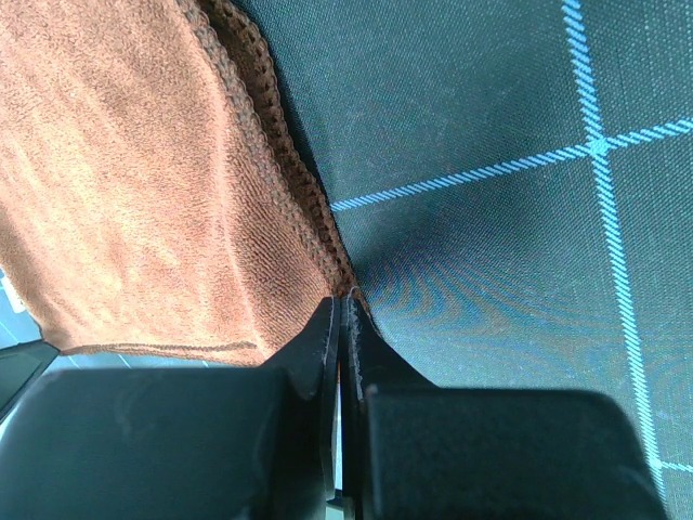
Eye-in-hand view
Could you check if the spot at 323,251 is closer to the camera than 0.26m? Yes or no? Yes.
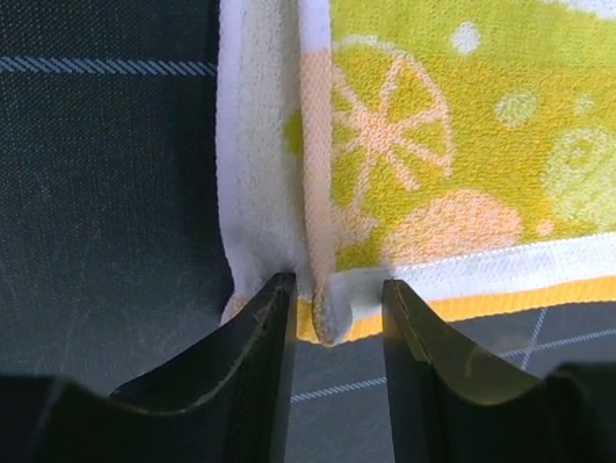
Could you check if the spot at 455,344 is closer to the camera than 0.2m? Yes or no? Yes.
